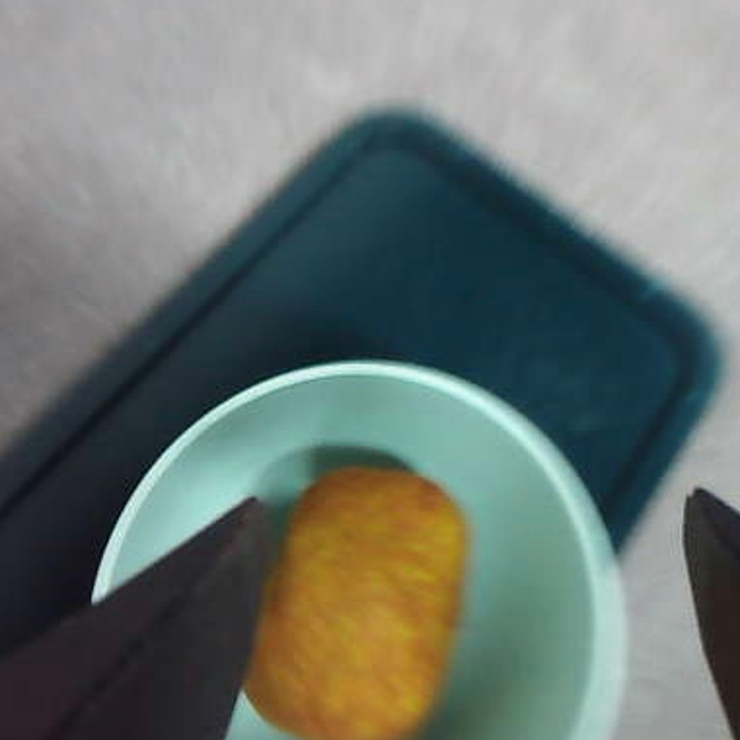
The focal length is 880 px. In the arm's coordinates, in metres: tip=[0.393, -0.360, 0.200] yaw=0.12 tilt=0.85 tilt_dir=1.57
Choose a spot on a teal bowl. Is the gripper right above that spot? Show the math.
Teal bowl: pixel (532, 696)
Where the gripper would land: (423, 633)
Gap right in the picture ≈ 0.030 m
Gap up in the picture ≈ -0.013 m
Picture right, in the arm's axes = (cos(yaw), sin(yaw)) = (cos(0.12), sin(0.12)) = (0.993, 0.120)
Picture up, in the arm's axes = (-sin(yaw), cos(yaw)) = (-0.120, 0.993)
Move = gap right × picture right + gap up × picture up = 0.030 × (0.993, 0.120) + (-0.013) × (-0.120, 0.993) = (0.031, -0.009) m
Target = tip + move = (0.393, -0.360) + (0.031, -0.009) = (0.424, -0.369) m
Length of the move = √(0.031² + (-0.009)²) = 0.032 m
Lined up (within 0.02 m)? 0.032 ≥ 0.02, so no
